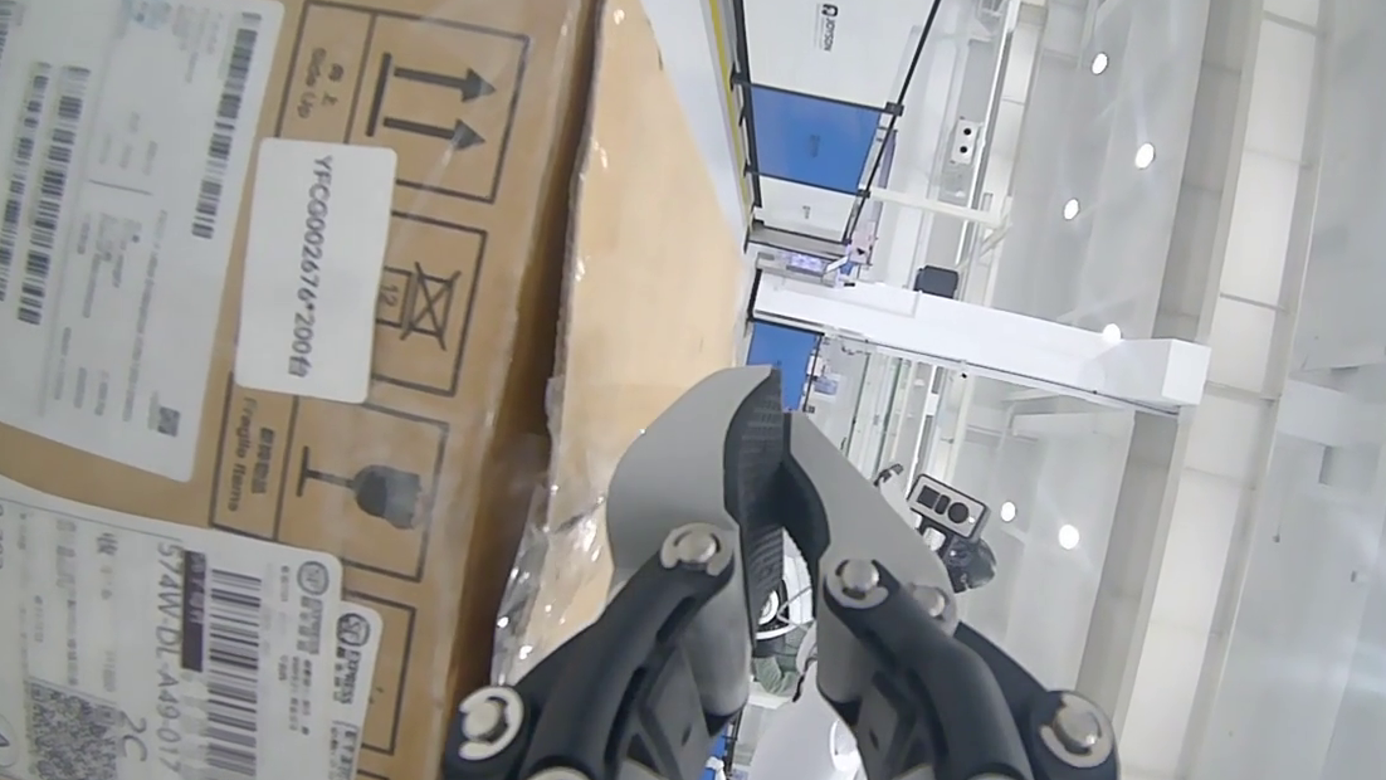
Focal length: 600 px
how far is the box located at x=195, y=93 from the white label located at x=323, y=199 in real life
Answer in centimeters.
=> Roughly 3.6 centimeters.
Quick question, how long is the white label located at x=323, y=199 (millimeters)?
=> Estimated 48 millimeters.
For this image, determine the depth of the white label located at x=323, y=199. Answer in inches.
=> 4.3 inches.
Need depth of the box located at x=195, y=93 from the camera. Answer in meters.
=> I'd say 0.110 meters.
